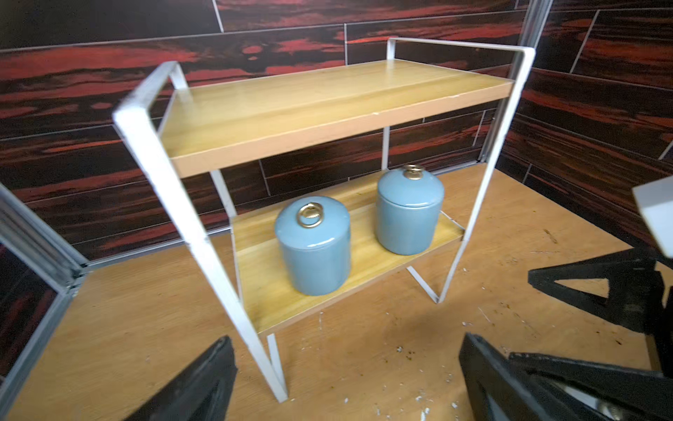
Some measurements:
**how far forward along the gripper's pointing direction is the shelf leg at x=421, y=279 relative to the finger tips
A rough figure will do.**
289 mm

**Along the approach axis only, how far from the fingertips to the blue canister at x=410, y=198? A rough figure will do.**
164 mm

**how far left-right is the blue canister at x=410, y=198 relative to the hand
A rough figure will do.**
right: 68 mm

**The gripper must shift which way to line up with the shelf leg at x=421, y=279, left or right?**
right

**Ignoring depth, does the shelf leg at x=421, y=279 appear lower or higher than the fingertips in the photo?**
higher

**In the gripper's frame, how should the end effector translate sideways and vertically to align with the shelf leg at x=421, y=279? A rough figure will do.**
right: 148 mm and down: 224 mm

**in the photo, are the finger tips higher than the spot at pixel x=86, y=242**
no

